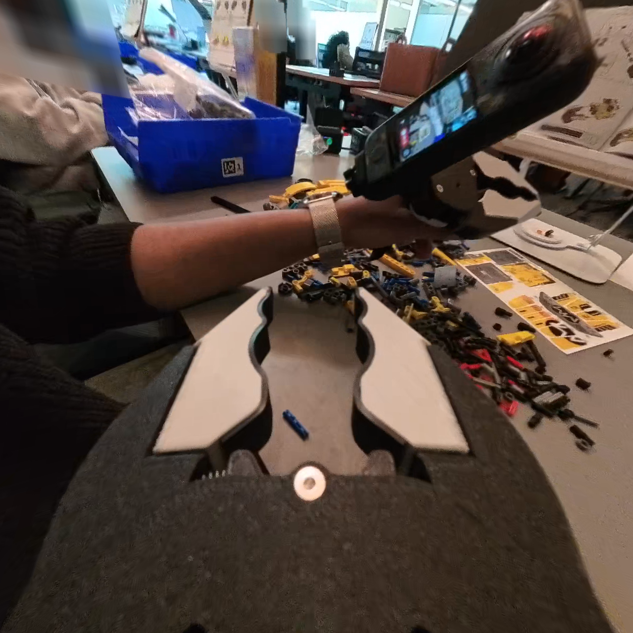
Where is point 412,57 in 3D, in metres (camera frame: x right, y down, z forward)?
(0.659, -1.783, 1.828)

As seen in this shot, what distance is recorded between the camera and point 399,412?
71 mm

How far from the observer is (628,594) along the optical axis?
147 millimetres

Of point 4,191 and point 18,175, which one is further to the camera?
point 18,175

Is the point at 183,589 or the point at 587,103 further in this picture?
the point at 587,103

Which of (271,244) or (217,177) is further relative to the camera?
(217,177)

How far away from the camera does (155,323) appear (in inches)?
12.55

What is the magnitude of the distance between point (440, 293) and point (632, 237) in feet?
11.691

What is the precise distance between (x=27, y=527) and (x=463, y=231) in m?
0.315

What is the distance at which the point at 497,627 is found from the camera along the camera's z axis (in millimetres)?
37

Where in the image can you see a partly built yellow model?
[308, 192]

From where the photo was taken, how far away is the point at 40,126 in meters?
0.557

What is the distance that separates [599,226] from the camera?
2.549 m

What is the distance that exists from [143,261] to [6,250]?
92mm

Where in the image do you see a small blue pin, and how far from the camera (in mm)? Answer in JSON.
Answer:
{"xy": [295, 424], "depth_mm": 189}

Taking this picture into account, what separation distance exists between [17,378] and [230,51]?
54.81 inches

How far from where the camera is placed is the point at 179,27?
418.1 centimetres

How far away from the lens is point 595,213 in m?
2.773

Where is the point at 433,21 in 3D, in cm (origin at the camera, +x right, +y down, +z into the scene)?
(174.5, -439.0, 395.3)

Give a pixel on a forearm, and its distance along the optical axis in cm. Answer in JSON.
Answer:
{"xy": [222, 253], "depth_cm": 24.1}
